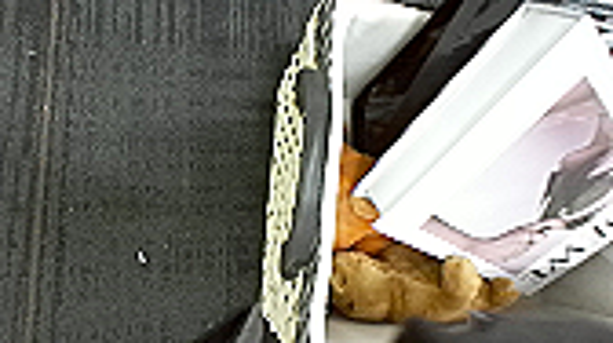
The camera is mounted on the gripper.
[INFO] depth reading for the dark loop handle at <304, 173>: 18.2 cm
[INFO] depth to the tan plush at <410, 286>: 28.4 cm
[INFO] distance from camera to the white printed box at <494, 173>: 23.5 cm
[INFO] the tan plush at <410, 286> distance from the point at <384, 209>: 9.2 cm
[INFO] Distance (the point at <311, 290>, the point at <63, 82>): 33.1 cm
[INFO] shallower of the point at <63, 82> and the point at <490, 191>: the point at <490, 191>
